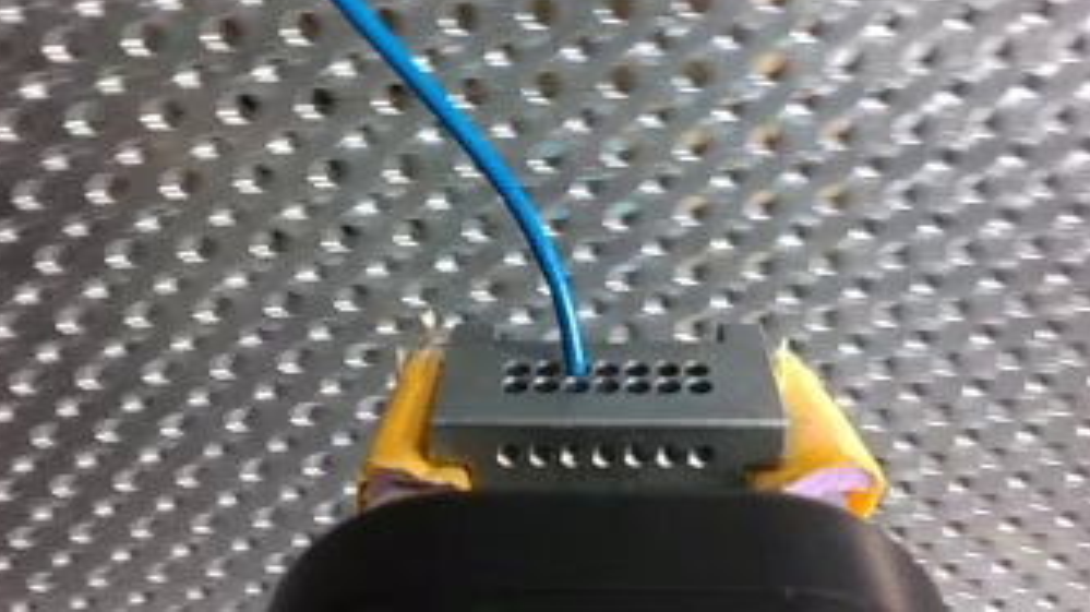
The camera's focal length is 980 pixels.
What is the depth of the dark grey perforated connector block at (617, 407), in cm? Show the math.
Physical size ≈ 4.1 cm
Opposite edges: (430, 407), (780, 407)
Apparent size = 780 - 430 = 350 px
Distance from the camera = focal length · physical size / apparent size = 980 · 4.1 / 350 = 11.5 cm
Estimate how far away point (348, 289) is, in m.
0.290
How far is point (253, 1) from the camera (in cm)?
25.0
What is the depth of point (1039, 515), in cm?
34.2
